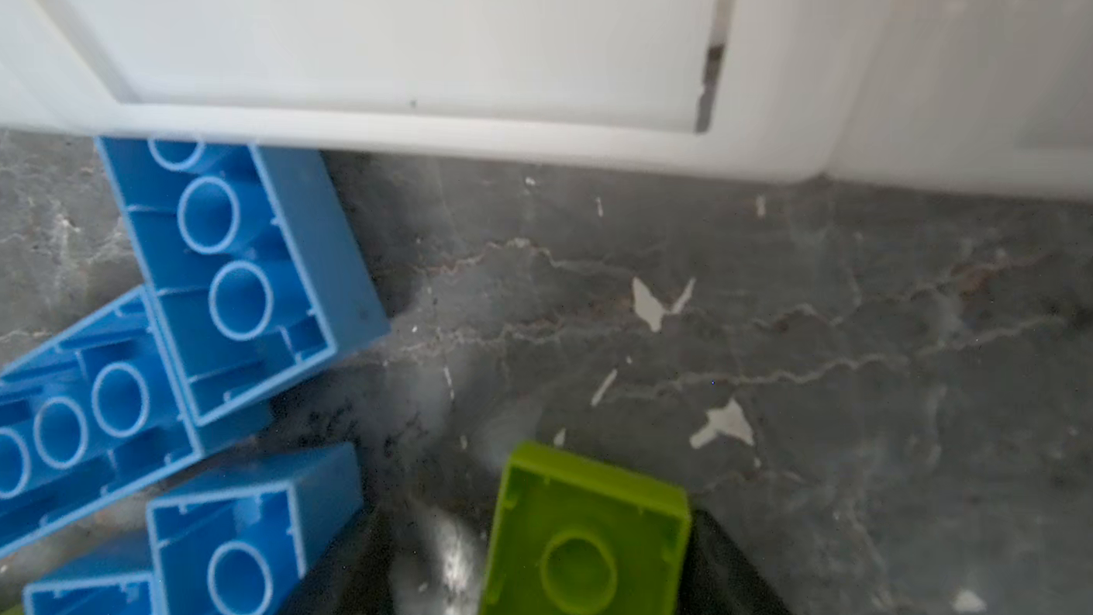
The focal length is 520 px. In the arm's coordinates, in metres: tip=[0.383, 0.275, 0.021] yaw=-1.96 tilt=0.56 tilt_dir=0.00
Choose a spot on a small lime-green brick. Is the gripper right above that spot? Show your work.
Small lime-green brick: pixel (579, 575)
Where the gripper would land: (528, 533)
Offset right in the image ≈ 0.011 m
Offset up in the image ≈ -0.002 m
Image right, in the arm's axes = (cos(yaw), sin(yaw)) = (cos(-1.96), sin(-1.96)) = (-0.379, -0.925)
Image up, in the arm's axes = (-sin(yaw), cos(yaw)) = (0.925, -0.379)
Move = offset right × image right + offset up × image up = 0.011 × (-0.379, -0.925) + (-0.002) × (0.925, -0.379) = (-0.006, -0.009) m
Target = tip + move = (0.383, 0.275) + (-0.006, -0.009) = (0.377, 0.266) m
Distance to move = √((-0.006)² + (-0.009)²) = 0.011 m
Lined up (within 0.02 m)? 0.011 < 0.02, so yes
